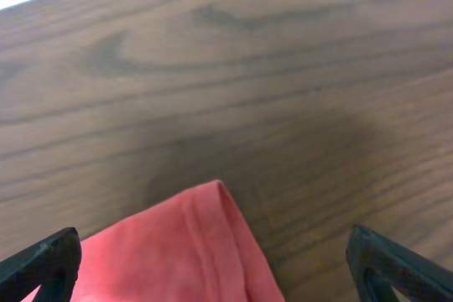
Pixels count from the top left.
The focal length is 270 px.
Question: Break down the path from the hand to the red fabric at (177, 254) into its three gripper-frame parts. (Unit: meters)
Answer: left: 0.02, down: 0.03 and forward: 0.03

